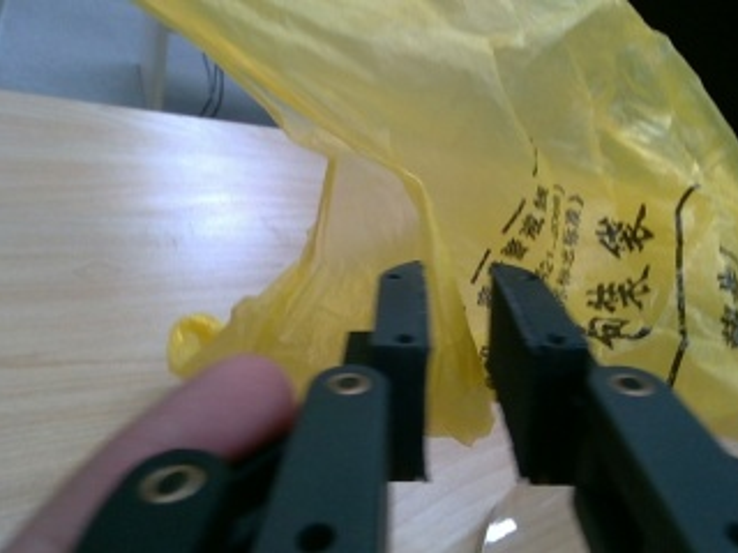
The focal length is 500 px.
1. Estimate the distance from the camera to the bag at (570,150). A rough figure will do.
16 centimetres.
